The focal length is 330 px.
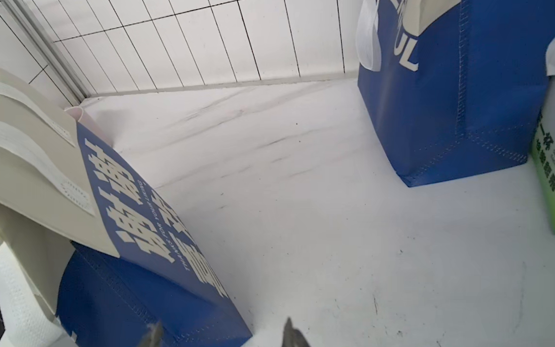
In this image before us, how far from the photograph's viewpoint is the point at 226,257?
39.8 centimetres

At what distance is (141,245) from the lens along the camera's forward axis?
0.671 feet

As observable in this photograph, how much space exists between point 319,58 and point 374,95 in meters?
0.199

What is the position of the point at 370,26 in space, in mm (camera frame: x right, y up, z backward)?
(93, 144, -358)

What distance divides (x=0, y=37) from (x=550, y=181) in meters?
0.932

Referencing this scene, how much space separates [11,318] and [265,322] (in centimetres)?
23.3

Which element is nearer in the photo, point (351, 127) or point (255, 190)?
point (255, 190)

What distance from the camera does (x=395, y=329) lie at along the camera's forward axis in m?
0.317

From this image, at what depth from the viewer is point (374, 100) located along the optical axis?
407mm

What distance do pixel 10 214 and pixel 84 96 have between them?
31.54 inches

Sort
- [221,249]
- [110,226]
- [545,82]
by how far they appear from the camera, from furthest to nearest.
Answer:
[221,249] > [545,82] > [110,226]

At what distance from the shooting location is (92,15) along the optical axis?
2.004ft

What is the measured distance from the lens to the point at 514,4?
0.872ft

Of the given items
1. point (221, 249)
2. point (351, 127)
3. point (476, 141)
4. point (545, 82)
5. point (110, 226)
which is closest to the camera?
point (110, 226)

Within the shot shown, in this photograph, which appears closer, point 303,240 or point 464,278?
point 464,278

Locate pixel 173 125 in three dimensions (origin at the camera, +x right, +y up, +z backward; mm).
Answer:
(-202, 85, -595)

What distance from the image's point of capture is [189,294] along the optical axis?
0.787ft

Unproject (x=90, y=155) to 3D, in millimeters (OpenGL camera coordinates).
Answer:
(-148, 13, -235)

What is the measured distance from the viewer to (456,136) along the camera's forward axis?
0.346 metres

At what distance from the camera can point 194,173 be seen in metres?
0.499

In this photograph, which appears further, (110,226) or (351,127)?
(351,127)

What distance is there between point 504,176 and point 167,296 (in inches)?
14.20

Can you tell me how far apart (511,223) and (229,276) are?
0.936 ft
